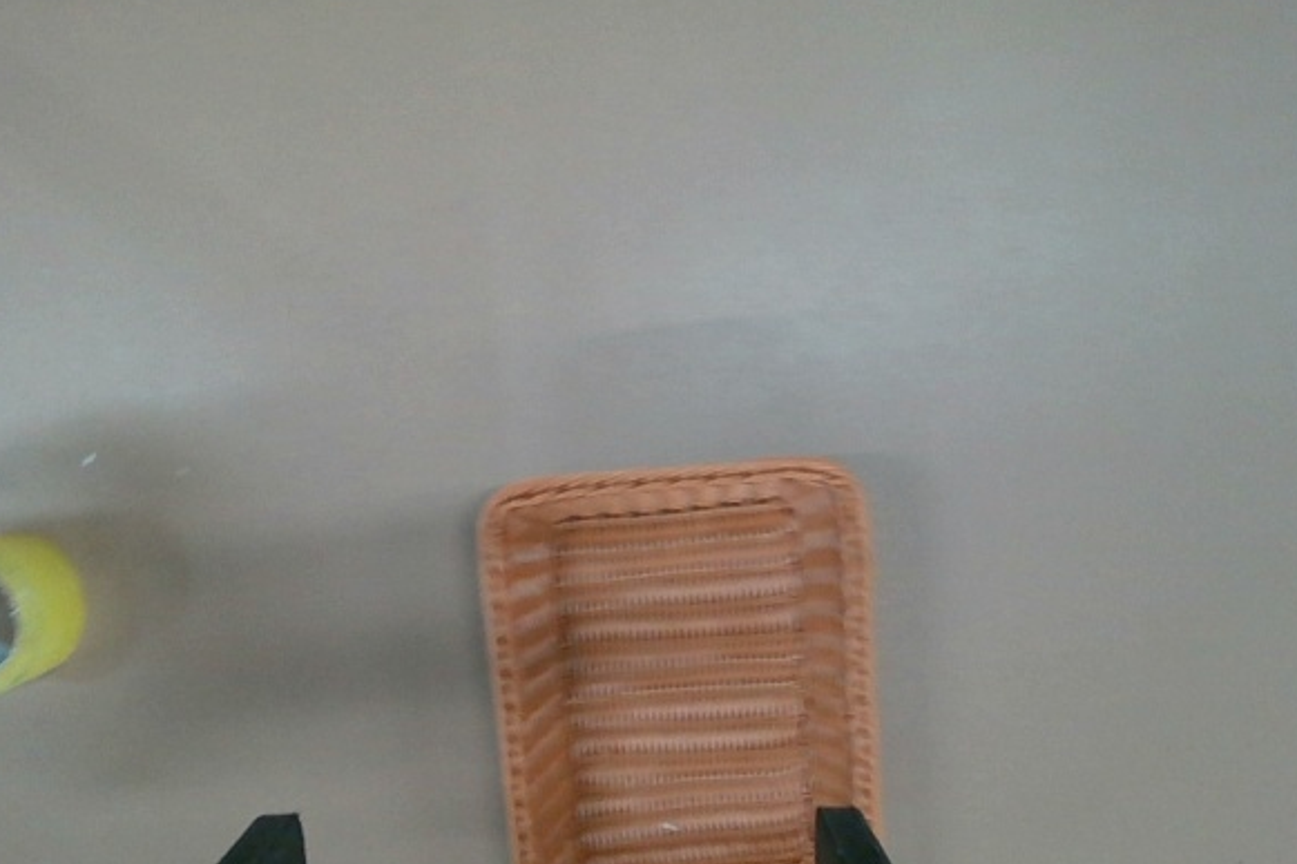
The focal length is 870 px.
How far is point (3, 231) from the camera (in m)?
0.61
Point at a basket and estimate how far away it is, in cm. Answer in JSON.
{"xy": [681, 612], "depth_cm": 60.4}
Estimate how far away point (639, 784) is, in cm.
62.6
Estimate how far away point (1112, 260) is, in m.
0.55
